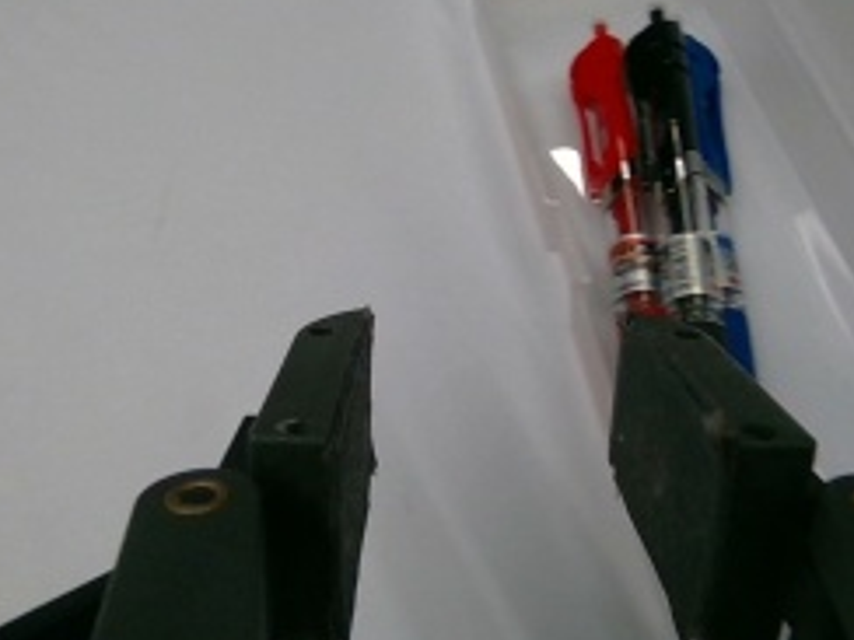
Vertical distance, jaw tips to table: 0.06 m
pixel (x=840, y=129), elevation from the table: 0.00 m
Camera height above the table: 0.16 m
